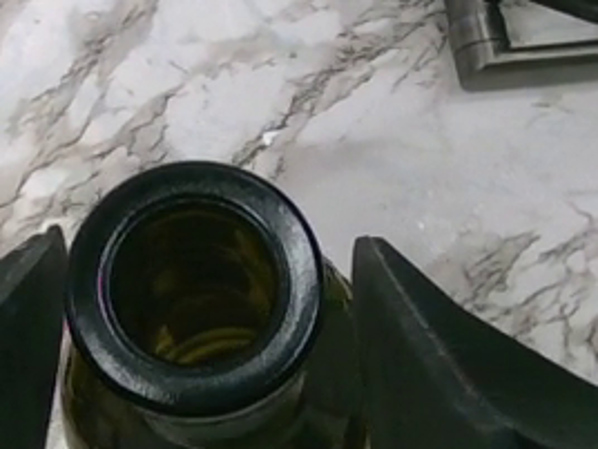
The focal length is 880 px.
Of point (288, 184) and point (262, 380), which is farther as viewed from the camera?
point (288, 184)

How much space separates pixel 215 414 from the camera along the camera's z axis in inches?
3.89

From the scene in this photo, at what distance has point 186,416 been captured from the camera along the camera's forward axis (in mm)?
99

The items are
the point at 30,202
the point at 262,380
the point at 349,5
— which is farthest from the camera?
the point at 349,5

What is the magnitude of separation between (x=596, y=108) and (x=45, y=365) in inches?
14.00

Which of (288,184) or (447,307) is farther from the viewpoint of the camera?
(288,184)

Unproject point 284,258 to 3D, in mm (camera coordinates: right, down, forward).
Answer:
(-2, 4, 103)

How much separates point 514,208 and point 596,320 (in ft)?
0.197

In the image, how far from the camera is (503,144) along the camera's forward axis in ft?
1.375

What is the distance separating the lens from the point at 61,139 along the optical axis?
410 millimetres

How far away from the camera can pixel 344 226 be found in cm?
40.4

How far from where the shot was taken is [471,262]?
0.402m

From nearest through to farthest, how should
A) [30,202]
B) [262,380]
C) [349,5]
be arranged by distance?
[262,380]
[30,202]
[349,5]

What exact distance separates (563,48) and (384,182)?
0.103 m

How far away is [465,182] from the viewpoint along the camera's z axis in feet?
1.354

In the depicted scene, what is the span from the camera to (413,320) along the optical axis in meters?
0.105

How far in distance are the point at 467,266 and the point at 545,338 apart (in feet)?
0.147

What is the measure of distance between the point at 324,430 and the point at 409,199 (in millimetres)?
240

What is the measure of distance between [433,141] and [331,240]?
0.227 feet

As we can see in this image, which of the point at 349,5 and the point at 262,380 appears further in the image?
the point at 349,5

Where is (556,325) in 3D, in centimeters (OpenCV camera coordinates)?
(11.3, 4.3, 39.7)

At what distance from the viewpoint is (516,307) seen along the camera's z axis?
0.398 m

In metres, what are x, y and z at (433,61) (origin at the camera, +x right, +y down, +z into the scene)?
(0.066, -0.080, 0.429)
